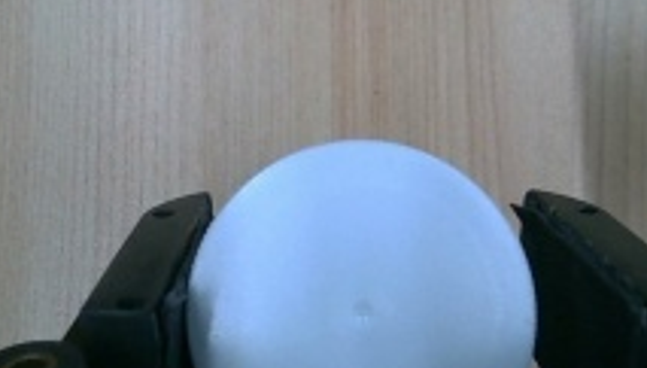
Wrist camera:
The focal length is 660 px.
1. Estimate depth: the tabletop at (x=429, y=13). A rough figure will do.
5 in
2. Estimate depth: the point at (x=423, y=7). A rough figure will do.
5 in
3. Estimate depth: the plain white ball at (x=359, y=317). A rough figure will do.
3 in
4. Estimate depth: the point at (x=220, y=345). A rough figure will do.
3 in
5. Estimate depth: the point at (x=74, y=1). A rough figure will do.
5 in
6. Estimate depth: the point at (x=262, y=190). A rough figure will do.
3 in
